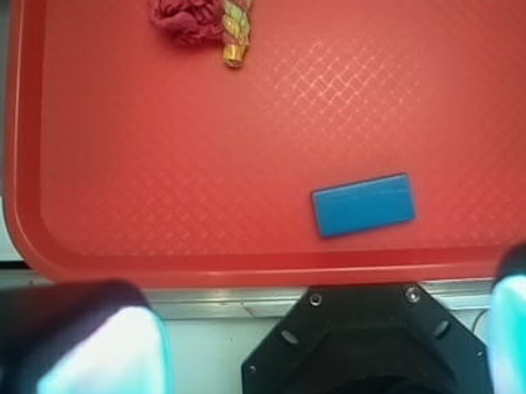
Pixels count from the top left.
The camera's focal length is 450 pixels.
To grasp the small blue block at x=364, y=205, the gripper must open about 3.0 centimetres.
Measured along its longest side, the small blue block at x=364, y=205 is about 6.3 centimetres.
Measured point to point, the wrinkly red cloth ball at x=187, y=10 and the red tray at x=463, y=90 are 18.7 centimetres apart.
